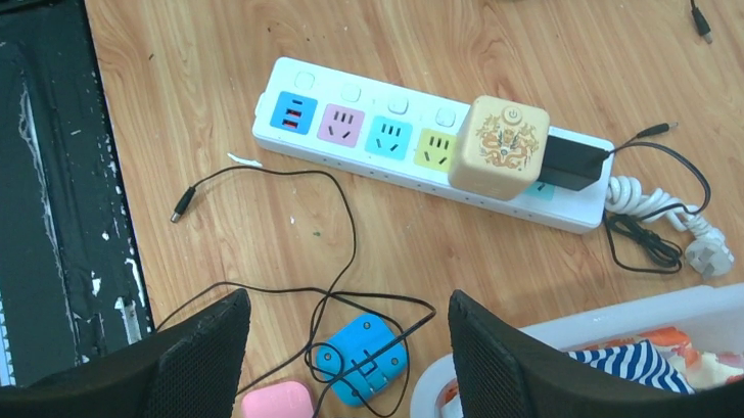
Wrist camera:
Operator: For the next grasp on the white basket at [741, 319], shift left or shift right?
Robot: Right
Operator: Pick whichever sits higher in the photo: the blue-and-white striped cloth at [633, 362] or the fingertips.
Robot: The fingertips
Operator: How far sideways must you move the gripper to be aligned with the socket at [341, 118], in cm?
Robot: 1.6 cm left
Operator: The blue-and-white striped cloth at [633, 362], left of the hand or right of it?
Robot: Right
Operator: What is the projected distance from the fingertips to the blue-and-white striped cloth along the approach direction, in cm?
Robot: 4.8 cm
